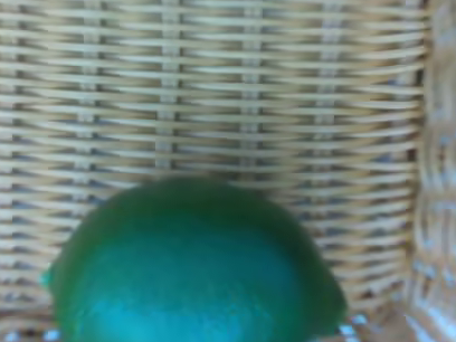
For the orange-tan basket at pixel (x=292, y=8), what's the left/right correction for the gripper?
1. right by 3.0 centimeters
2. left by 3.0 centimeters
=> 1. right by 3.0 centimeters
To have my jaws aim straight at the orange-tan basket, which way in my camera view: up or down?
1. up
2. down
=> 1. up
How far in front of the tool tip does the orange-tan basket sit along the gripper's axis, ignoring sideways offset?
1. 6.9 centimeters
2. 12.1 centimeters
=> 2. 12.1 centimeters
